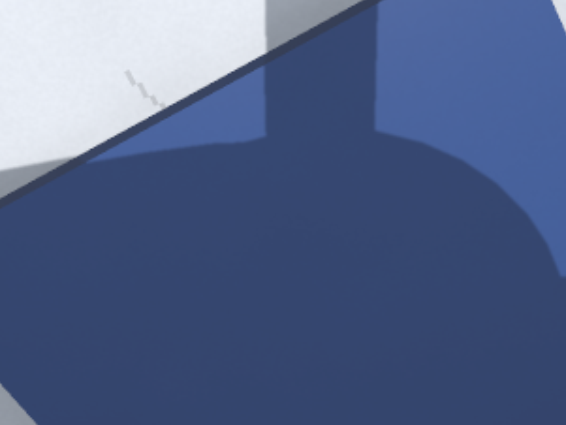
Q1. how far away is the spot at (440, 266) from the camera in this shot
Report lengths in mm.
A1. 156 mm

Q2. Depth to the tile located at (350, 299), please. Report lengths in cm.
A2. 15.9 cm

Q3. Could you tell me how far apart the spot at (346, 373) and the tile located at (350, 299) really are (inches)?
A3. 0.5 in

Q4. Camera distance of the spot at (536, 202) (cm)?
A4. 15.1 cm

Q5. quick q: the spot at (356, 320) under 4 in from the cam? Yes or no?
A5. No

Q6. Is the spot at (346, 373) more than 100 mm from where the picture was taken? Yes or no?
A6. Yes

